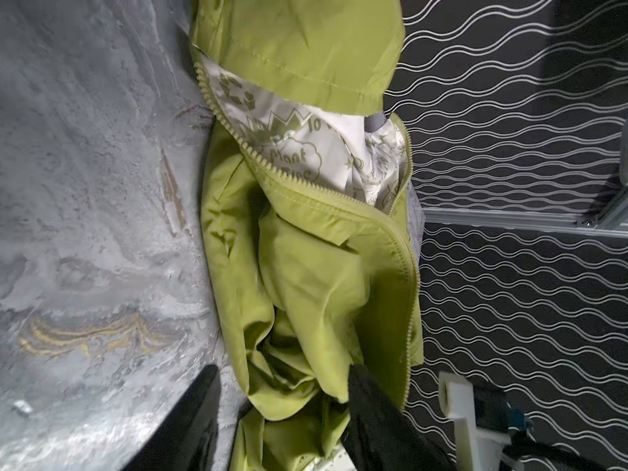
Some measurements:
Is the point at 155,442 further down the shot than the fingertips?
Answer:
Yes.
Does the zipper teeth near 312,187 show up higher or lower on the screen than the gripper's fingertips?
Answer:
The zipper teeth near 312,187 is higher in the image.
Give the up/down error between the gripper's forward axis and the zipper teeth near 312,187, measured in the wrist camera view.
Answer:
I'd say 1.3 in up.
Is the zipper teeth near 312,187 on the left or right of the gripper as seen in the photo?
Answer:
Easy: right.
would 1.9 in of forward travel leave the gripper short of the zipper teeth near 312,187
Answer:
yes
